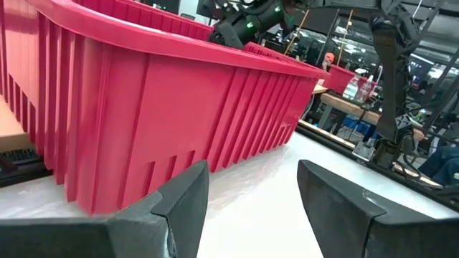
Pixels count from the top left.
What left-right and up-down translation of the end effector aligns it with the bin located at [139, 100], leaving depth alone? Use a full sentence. The horizontal and vertical correction to target the bin located at [139, 100] is 90mm left and 11mm up.
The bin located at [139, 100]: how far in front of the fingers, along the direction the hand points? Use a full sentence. Moving straight along its axis, the tool tip reaches the level of the bin located at [139, 100] after 101mm.
